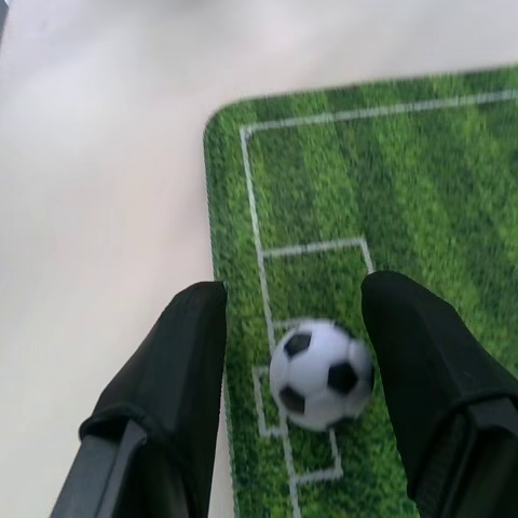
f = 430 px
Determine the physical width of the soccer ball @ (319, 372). 24 mm.
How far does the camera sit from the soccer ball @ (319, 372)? 88 mm.
